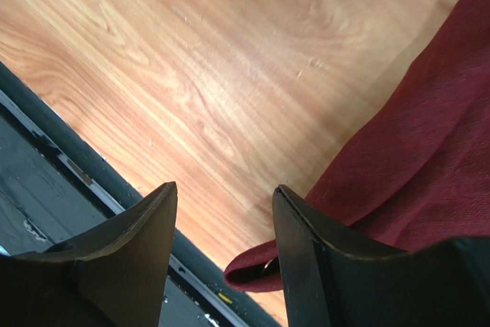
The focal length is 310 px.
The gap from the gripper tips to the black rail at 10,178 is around 8.7in.
